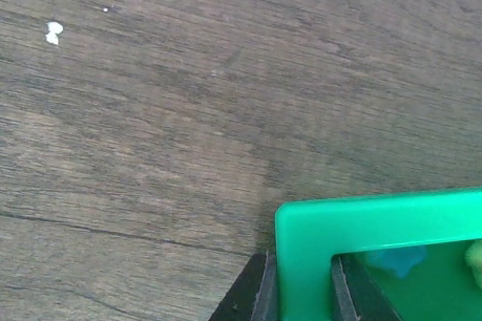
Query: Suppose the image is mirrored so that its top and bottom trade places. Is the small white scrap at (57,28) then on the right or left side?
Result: Left
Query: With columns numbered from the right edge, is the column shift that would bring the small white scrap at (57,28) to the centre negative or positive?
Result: Negative
